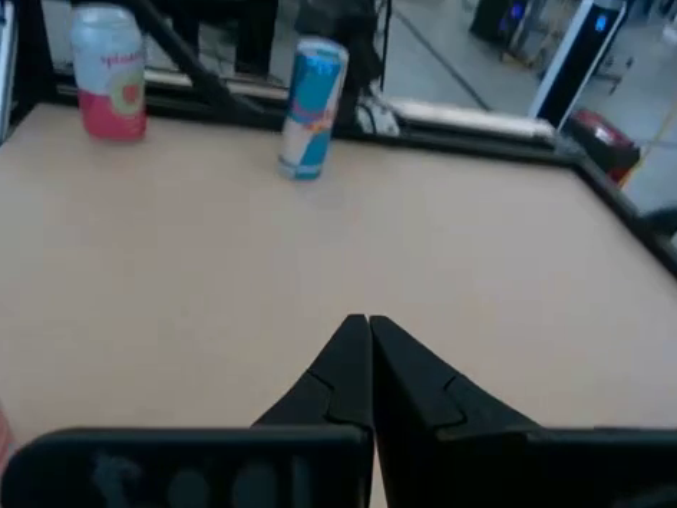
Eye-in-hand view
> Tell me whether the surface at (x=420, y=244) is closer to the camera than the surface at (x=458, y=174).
Yes.
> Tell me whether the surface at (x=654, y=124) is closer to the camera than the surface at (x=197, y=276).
No.
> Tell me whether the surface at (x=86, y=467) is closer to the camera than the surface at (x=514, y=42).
Yes.
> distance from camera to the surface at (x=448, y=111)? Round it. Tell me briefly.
It's roughly 30 in from the lens.
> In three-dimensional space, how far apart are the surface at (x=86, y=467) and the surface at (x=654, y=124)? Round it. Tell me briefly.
roughly 175 in
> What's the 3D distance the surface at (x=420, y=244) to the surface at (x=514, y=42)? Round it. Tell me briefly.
About 198 in, straight-line.
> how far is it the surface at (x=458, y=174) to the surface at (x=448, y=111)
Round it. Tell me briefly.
Close to 7 in.
